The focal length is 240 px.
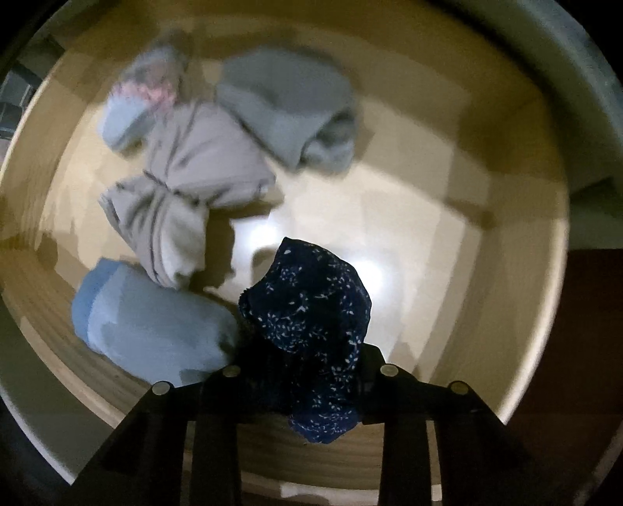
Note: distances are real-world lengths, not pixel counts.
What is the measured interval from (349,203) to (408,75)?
12.8cm

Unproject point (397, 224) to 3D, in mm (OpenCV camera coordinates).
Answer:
(59, -28, 154)

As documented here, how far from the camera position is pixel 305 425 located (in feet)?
0.253

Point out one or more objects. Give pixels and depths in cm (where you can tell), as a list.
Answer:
- dark blue underwear (312,319): 8.3 cm
- light blue roll (152,327)

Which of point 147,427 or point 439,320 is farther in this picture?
point 439,320

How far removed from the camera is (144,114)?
98mm

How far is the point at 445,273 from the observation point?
15.7 centimetres

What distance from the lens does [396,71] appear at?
0.138m

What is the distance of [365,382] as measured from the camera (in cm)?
6.7

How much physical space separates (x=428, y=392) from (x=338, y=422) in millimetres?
36

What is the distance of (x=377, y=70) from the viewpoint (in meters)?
0.138

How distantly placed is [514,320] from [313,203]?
156mm

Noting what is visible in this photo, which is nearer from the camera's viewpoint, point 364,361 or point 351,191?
point 364,361

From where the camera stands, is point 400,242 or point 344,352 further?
point 400,242

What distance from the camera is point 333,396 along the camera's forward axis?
2.91 inches

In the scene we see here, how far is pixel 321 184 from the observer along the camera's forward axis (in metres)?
0.149

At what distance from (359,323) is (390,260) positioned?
0.273ft

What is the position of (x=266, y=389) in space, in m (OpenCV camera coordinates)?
(-0.014, 0.039, 0.067)
